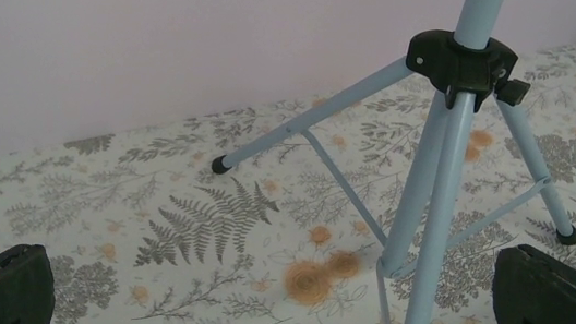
Query: How far is the tripod feet at x=219, y=169 laterally from where the fingertips are? [m]
Result: 0.058 metres to the left
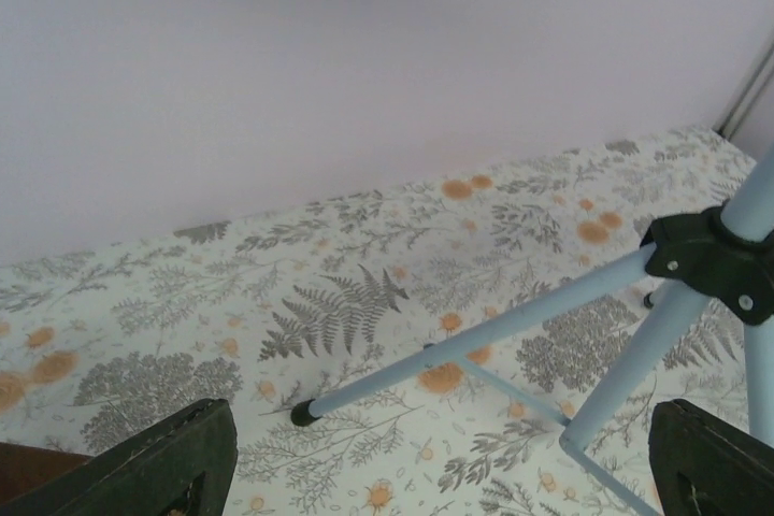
Query: How far is the blue pole at x=760, y=335 laterally from where the fingertips are? [m]
Result: 0.135 metres to the right
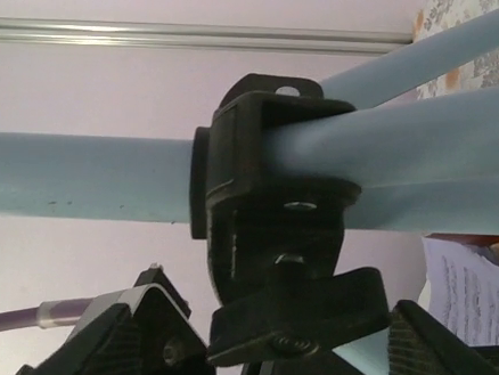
Query: How far is the pole at x=368, y=86 laterally from where the fingertips are? [m]
Result: 0.030 metres to the right
